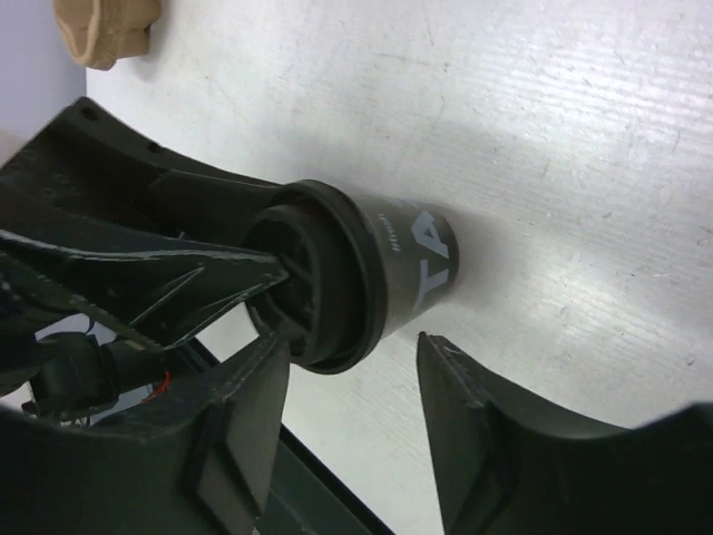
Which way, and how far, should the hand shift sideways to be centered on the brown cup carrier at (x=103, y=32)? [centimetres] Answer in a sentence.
For the fingers to line up with the brown cup carrier at (x=103, y=32), the hand should shift 22.2 centimetres left.
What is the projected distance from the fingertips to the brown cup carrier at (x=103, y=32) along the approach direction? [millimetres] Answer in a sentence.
The axial distance from the jaws to the brown cup carrier at (x=103, y=32) is 327 millimetres.
